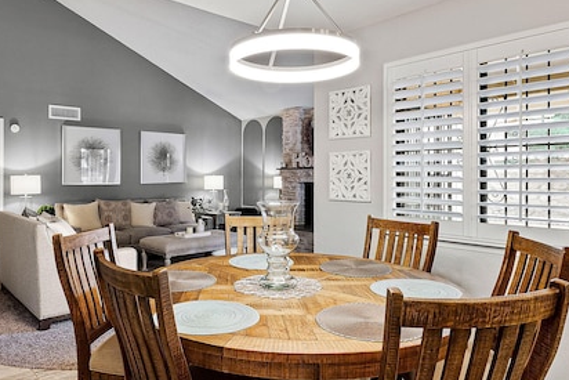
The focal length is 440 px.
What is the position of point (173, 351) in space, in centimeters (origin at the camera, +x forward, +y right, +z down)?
(116, -30, 43)

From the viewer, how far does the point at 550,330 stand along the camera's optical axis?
3.60 feet

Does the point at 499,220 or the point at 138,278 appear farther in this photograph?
the point at 499,220

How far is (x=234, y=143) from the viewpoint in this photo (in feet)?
28.9

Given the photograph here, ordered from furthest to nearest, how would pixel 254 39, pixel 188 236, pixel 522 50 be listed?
1. pixel 188 236
2. pixel 522 50
3. pixel 254 39

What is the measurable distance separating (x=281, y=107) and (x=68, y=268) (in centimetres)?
680

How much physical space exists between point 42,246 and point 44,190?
3.30 metres

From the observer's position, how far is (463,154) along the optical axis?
289cm

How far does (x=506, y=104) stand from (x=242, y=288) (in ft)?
6.32

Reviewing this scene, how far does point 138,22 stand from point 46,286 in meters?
4.26

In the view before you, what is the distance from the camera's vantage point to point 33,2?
5880mm

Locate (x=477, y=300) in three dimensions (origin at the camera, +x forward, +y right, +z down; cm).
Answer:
(96, 40, 23)

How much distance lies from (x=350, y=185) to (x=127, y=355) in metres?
2.45

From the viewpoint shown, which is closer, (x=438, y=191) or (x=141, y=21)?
(x=438, y=191)

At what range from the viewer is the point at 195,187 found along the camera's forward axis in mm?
8143

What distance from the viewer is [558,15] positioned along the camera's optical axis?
2.48m

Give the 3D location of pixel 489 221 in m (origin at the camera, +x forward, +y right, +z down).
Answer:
(2.82, 1.26, 0.19)

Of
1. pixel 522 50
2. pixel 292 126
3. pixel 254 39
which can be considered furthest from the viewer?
pixel 292 126

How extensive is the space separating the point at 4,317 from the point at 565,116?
14.3 ft

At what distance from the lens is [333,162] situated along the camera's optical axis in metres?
3.66

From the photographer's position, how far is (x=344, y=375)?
1.21 metres

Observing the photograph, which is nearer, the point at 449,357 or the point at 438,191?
the point at 449,357

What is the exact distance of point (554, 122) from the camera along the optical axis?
98.4 inches
